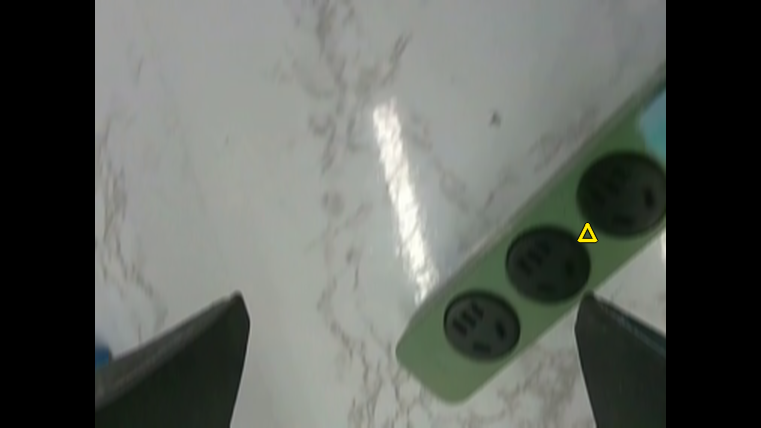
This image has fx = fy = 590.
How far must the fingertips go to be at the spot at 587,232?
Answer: 12.8 centimetres.
